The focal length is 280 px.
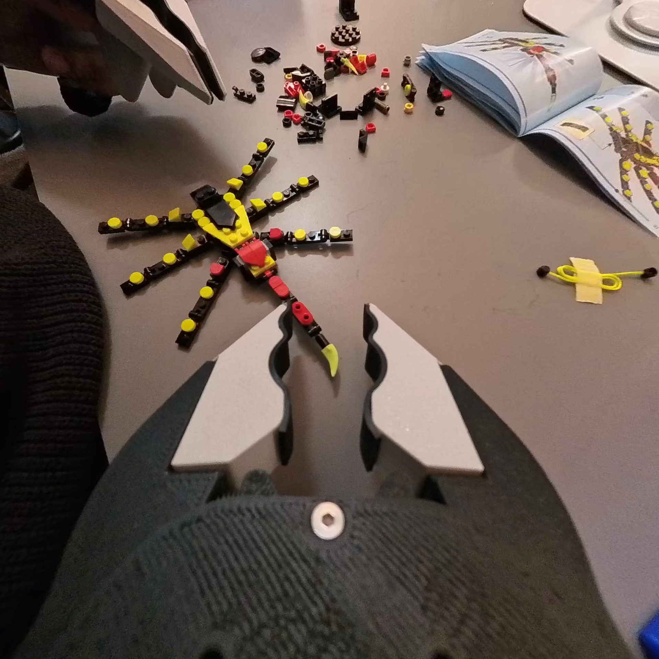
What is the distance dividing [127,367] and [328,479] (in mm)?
136

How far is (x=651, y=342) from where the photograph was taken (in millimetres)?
170

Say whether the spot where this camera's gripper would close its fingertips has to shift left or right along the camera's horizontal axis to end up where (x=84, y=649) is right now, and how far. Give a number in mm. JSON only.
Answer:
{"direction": "left", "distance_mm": 33}

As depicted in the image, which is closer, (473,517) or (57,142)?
(473,517)

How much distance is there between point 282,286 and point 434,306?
0.325 feet

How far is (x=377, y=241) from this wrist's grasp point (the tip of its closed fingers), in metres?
0.077

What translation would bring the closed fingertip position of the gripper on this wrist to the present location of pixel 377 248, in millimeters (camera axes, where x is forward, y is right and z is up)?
(45, 34, 43)

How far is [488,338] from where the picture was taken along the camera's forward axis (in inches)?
6.80

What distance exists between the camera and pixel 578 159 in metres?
0.211

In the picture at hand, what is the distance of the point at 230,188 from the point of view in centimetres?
20.8

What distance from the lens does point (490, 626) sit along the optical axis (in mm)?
39

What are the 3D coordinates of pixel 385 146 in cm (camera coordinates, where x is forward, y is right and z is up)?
(23.5, 4.7, 15.6)

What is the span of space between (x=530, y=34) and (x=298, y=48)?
22.6 centimetres

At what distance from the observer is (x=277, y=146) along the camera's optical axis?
23.6cm

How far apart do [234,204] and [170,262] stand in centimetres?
5.8

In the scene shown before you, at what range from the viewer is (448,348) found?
0.559 feet

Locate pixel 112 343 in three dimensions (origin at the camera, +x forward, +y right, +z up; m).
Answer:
(0.173, -0.136, -0.009)

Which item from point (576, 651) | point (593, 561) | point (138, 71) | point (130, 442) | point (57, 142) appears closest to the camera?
point (576, 651)

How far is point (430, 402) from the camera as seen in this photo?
0.258 feet

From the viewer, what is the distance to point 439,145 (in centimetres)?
23.5

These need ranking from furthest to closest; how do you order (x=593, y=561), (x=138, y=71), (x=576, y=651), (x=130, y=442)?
(x=138, y=71), (x=593, y=561), (x=130, y=442), (x=576, y=651)

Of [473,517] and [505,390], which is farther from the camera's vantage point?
[505,390]

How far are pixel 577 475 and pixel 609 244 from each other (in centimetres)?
16.2

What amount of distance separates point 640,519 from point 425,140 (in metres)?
0.285

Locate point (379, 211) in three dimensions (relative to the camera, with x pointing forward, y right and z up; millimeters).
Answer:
(210, 38, 90)

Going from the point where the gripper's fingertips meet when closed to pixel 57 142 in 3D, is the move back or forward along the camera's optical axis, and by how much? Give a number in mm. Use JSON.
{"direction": "forward", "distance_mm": 87}

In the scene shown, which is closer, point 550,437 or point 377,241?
point 550,437
